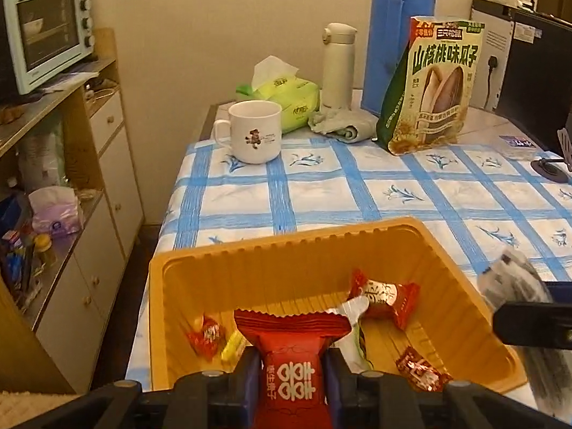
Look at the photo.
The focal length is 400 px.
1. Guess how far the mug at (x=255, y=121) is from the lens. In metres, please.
0.570 m from the camera.
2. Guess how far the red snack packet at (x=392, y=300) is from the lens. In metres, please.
0.369 m from the camera.
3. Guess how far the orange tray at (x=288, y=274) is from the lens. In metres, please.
0.393 m from the camera.
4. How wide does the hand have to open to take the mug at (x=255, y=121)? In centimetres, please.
10.8 cm wide.
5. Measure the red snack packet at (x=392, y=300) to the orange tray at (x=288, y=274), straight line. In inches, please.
Just about 4.1 in.
